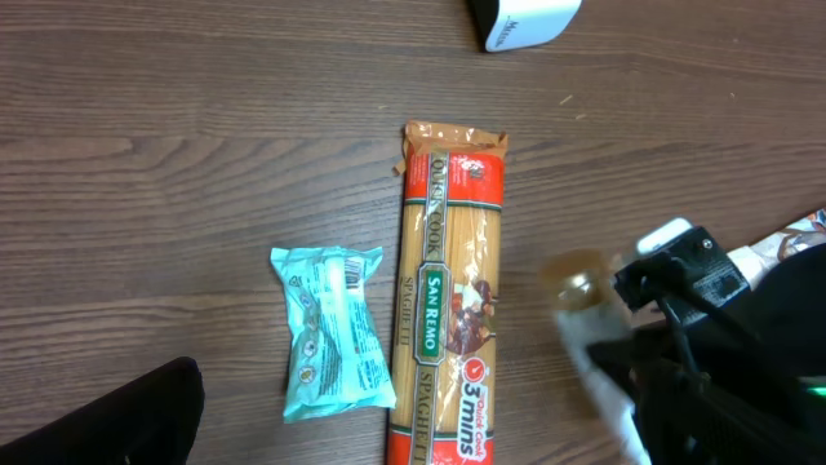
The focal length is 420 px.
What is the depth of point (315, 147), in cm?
35.5
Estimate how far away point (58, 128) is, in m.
0.31
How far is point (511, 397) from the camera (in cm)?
37.1
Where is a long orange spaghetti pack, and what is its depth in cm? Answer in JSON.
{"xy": [440, 434], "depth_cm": 30.9}
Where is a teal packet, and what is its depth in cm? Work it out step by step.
Pixel: (340, 375)
Edge pixels: (327, 248), (340, 412)
Span in pixels = √((340 - 327)² + (412 - 248)²) = 165 px
True span ≈ 12.3 cm
Depth = focal length × true span / span in pixels = 420 × 12.3 / 165 = 31.3 cm
